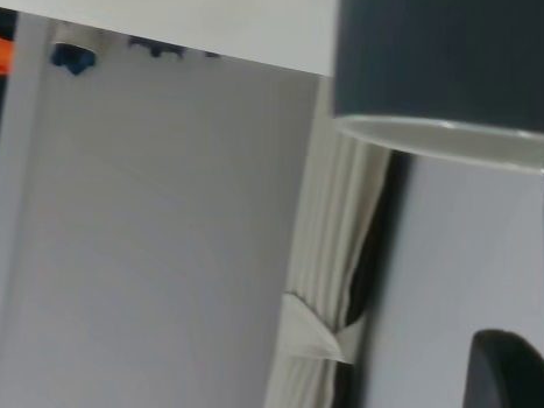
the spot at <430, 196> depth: 41.8 inches
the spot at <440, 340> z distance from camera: 36.9 inches
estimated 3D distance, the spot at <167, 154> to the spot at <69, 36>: 11.4 inches
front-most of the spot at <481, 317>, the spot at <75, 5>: the spot at <75, 5>
